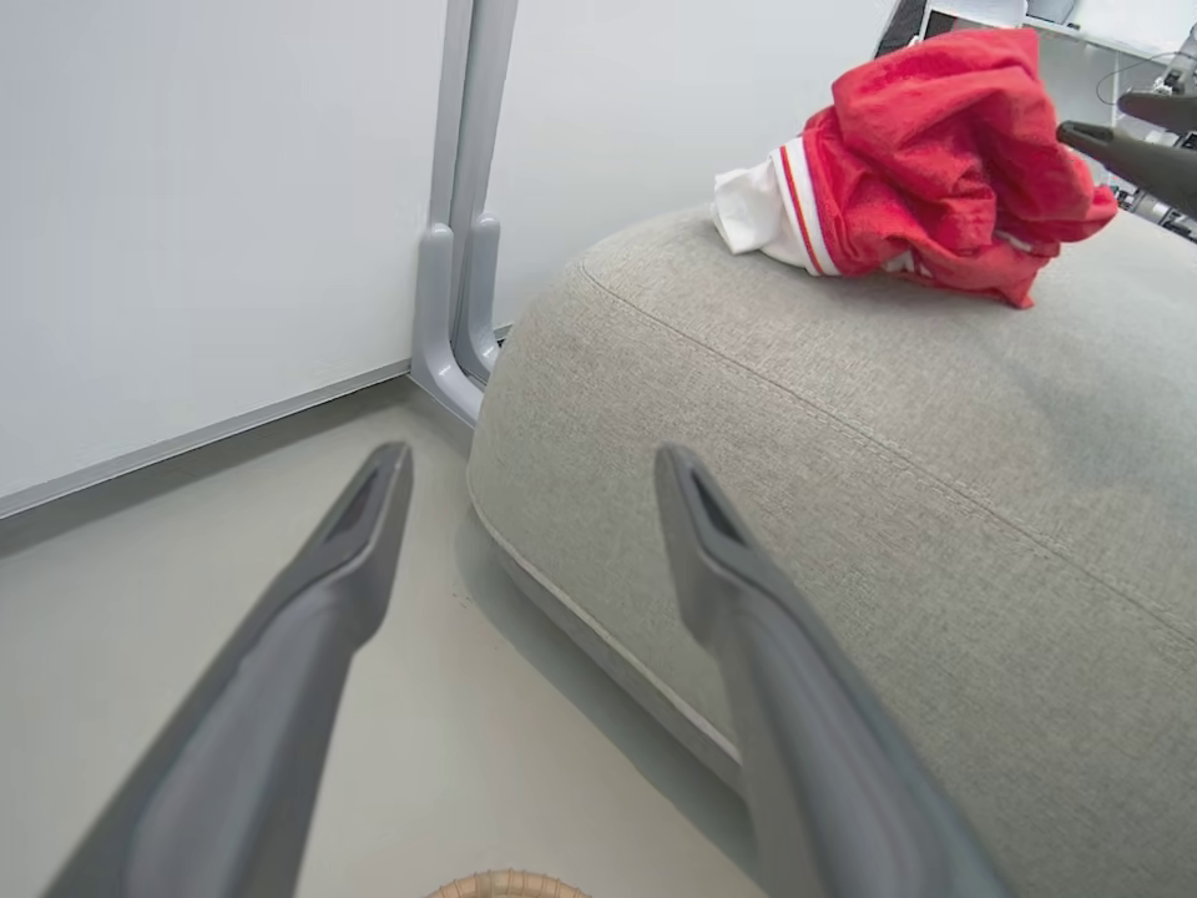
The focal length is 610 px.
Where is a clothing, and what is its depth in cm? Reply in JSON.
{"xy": [925, 151], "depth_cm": 31.7}
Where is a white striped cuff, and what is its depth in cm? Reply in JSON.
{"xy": [766, 206], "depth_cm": 38.2}
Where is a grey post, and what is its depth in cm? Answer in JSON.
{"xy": [466, 251], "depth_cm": 68.9}
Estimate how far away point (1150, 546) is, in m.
0.259
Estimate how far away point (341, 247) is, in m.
0.579
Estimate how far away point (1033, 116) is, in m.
0.297
